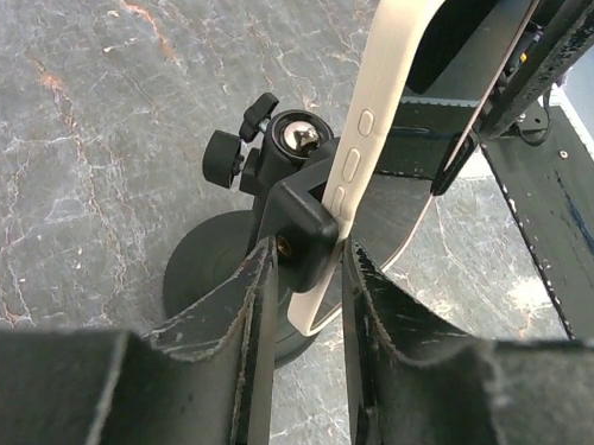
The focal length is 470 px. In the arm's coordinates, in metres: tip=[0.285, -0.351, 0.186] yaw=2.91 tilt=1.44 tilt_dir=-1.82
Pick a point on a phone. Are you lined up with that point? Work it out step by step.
Phone: pixel (446, 23)
Going straight down, the gripper lands at: (311, 249)
Error right in the image ≈ 0.024 m
Error up in the image ≈ 0.031 m
Image right, in the arm's axes = (cos(yaw), sin(yaw)) = (cos(2.91), sin(2.91)) = (-0.973, 0.230)
Image up, in the arm's axes = (-sin(yaw), cos(yaw)) = (-0.230, -0.973)
Move = error right × image right + error up × image up = 0.024 × (-0.973, 0.230) + 0.031 × (-0.230, -0.973) = (-0.030, -0.025) m
Goal = tip + move = (0.285, -0.351) + (-0.030, -0.025) = (0.255, -0.376) m
Distance to move = √((-0.030)² + (-0.025)²) = 0.039 m
Lined up (within 0.02 m)? 0.039 ≥ 0.02, so no
